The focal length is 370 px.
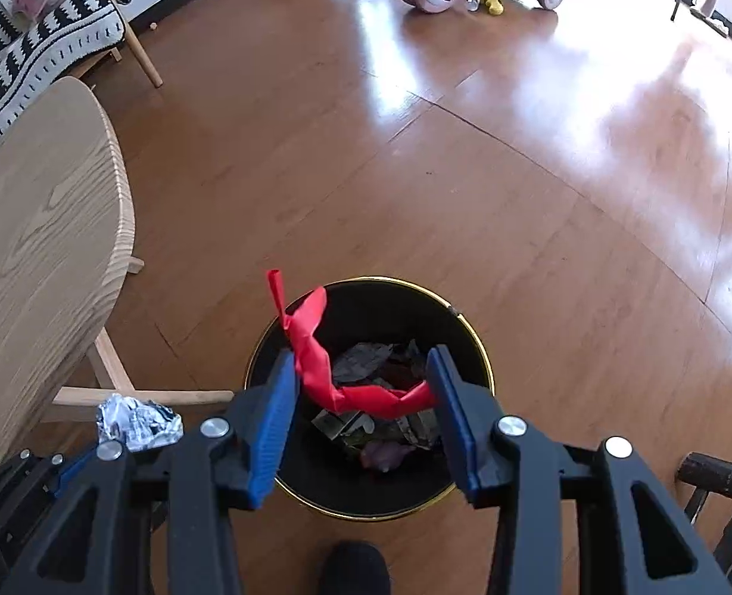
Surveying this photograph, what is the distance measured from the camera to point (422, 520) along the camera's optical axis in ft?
1.674

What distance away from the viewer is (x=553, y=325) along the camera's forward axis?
593mm

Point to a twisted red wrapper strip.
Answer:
(327, 374)

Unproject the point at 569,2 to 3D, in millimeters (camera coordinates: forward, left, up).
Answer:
(981, -874, 1221)

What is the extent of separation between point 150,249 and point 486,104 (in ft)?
2.900

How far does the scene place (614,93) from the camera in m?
0.776

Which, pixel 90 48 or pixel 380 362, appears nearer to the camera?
pixel 380 362

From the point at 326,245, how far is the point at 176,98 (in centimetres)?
79.6

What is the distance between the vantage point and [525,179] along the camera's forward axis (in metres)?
0.698

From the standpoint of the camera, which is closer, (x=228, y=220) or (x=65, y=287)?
(x=65, y=287)

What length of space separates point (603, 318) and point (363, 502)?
535 millimetres

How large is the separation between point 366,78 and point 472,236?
0.538 meters

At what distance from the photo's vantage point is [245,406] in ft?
0.304

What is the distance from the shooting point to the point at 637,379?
0.535 m

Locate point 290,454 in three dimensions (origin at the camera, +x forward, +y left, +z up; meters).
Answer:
(0.404, 0.089, -0.188)

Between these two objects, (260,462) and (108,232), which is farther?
(108,232)

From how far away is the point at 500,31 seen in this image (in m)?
0.900

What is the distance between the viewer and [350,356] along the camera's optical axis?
1.766 feet
